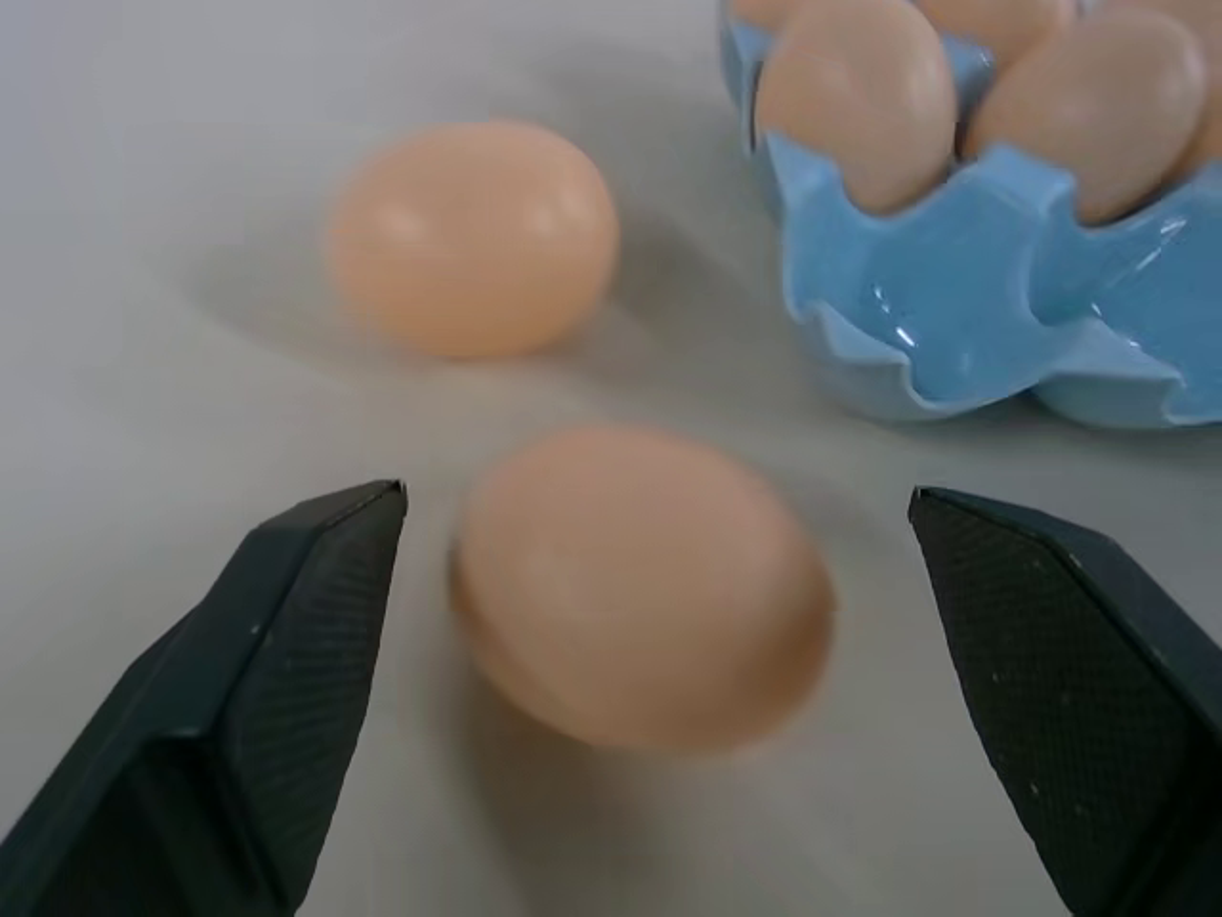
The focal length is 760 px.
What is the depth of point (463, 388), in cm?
12.9
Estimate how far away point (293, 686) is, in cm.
6.6
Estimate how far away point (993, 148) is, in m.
0.135
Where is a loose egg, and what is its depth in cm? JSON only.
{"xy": [640, 583], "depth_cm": 8.0}
